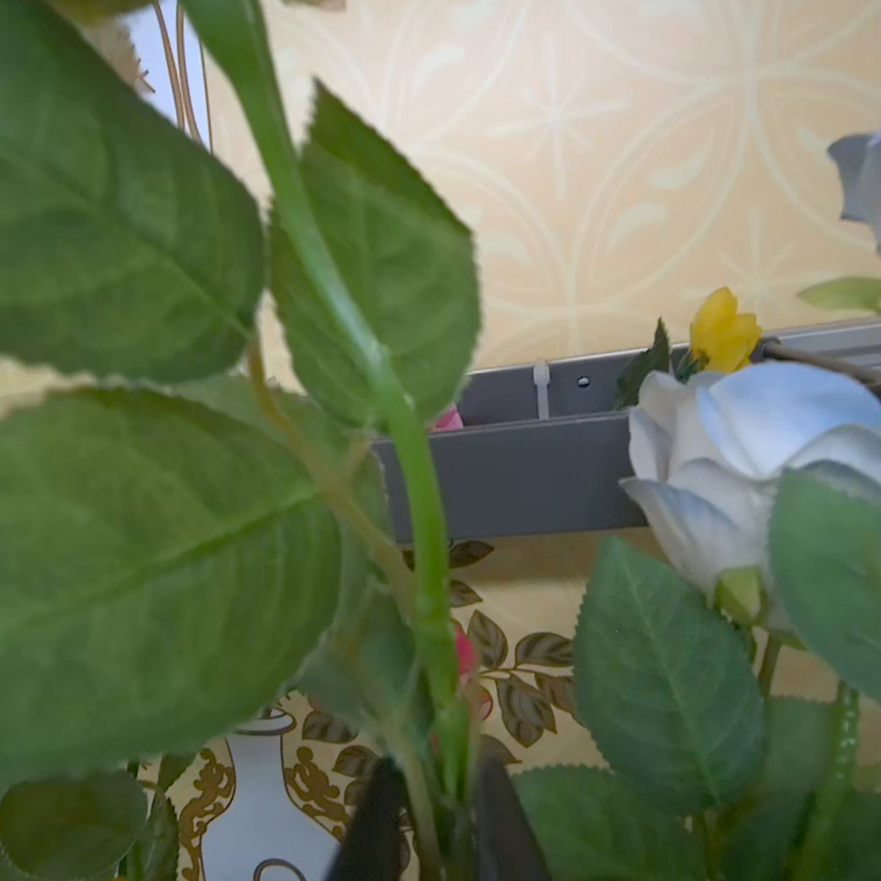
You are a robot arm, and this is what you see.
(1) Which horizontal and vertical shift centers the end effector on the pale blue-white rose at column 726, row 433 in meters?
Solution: Right by 0.064 m, then up by 0.029 m.
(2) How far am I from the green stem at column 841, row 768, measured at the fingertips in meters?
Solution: About 0.092 m.
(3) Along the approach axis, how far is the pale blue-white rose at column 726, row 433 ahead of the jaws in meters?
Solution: About 0.058 m.
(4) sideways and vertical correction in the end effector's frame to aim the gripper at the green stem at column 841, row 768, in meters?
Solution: Right by 0.085 m, then down by 0.026 m.
